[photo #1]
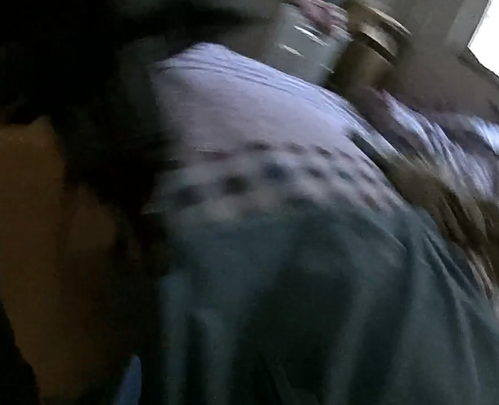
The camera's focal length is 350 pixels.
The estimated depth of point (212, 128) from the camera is 396 mm.
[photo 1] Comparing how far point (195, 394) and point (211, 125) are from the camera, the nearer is point (195, 394).
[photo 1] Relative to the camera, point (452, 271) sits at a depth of 326 mm.
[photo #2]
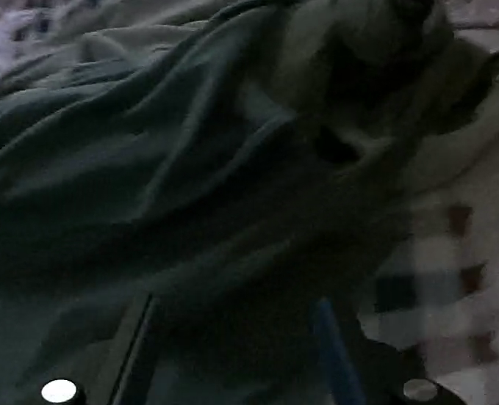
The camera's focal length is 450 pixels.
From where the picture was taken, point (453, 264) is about 239 mm away.
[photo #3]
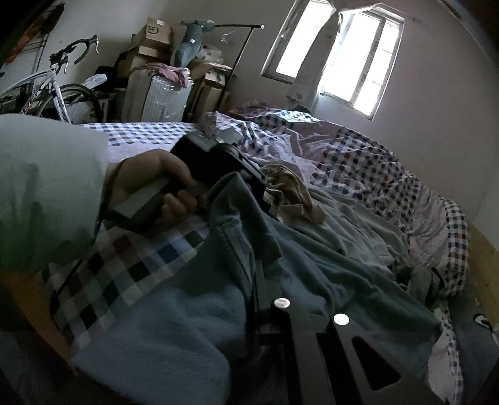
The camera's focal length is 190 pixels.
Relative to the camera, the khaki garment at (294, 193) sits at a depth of 443 mm.
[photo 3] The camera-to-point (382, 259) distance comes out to 427 mm.
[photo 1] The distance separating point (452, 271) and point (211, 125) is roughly 315 mm.
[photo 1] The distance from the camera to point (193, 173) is 336 mm.
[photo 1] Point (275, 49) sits 1331 mm from the camera.
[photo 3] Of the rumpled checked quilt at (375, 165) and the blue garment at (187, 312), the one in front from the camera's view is the blue garment.
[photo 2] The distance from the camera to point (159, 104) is 247 mm.
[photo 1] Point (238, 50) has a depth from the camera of 1381 mm.
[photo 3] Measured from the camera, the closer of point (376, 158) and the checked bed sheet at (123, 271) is the checked bed sheet at (123, 271).
